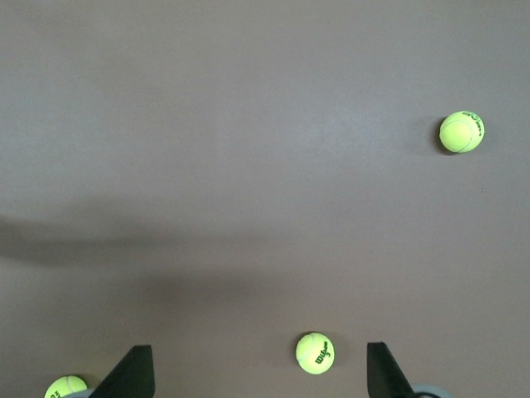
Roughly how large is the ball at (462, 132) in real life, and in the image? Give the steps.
Physical size: about 6.4 cm
Endpoints: (447, 117), (475, 145)
Apparent size = sqrt((475 - 447)^2 + (145 - 117)^2) = 40 px
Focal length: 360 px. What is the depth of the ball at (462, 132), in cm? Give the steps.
Depth = focal length * physical size / apparent size = 360 * 6.4 / 40 = 57.6 cm
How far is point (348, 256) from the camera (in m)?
0.653
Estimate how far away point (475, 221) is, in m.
0.642
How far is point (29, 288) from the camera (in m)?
0.667
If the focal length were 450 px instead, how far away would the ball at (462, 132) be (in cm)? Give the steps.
Depth = focal length * physical size / apparent size = 450 * 6.4 / 40 = 72.0 cm
